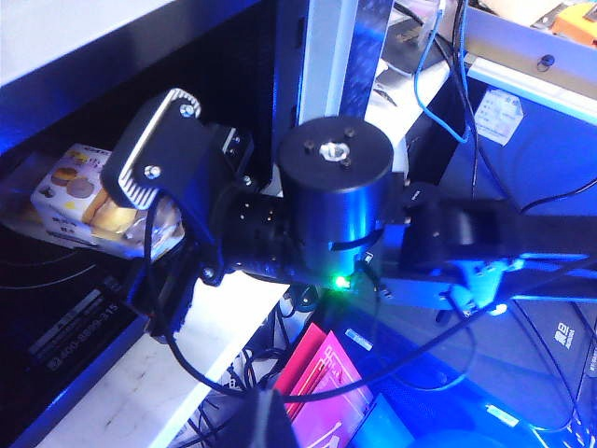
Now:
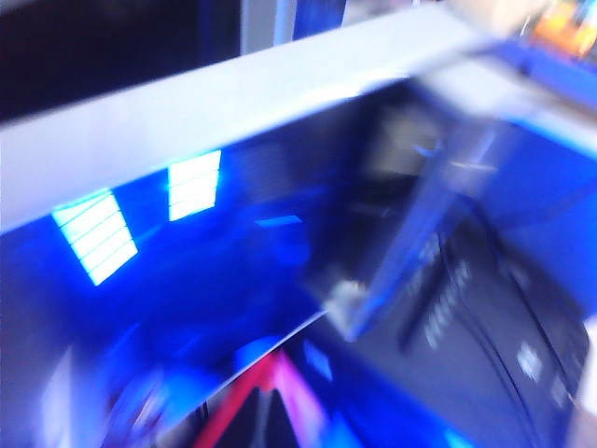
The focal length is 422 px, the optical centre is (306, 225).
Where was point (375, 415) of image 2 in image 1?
[416, 390]
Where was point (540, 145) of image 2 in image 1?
[567, 125]
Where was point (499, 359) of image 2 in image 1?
[535, 333]
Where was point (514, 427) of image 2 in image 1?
[552, 394]
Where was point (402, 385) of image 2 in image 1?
[442, 356]
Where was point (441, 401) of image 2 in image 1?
[481, 372]
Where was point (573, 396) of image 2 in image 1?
out of view
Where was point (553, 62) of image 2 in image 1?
[577, 46]
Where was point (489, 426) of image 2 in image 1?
[528, 393]
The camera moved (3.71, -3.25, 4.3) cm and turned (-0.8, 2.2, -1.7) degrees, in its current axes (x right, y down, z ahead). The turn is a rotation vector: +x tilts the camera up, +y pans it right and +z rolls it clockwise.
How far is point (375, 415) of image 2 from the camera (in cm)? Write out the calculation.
Same point in image 1: (416, 390)
Lens distortion: small
Corrected for the turn = (416, 390) rotated by (0.8, -2.2, 1.7) degrees = (394, 385)
Disparity in y = 385 − 415 = -30 px
Pixels from centre = 385 − 225 = 160 px
Depth = (focal length × move down − pixels from centre × move ahead) / disparity = (422 × (-3.25) − 160 × 4.3) / (-30) = (-1371.5 − 688) / (-30) = -2059.5 / (-30) = 68.7 cm
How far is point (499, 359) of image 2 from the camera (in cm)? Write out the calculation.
Same point in image 1: (535, 333)
Lens distortion: small
Corrected for the turn = (535, 333) rotated by (0.8, -2.2, 1.7) degrees = (511, 331)
Disparity in y = 331 − 359 = -28 px
Pixels from centre = 331 − 225 = 106 px
Depth = (focal length × move down − pixels from centre × move ahead) / disparity = (422 × (-3.25) − 106 × 4.3) / (-28) = (-1371.5 − 455.8) / (-28) = -1827.3 / (-28) = 65.3 cm
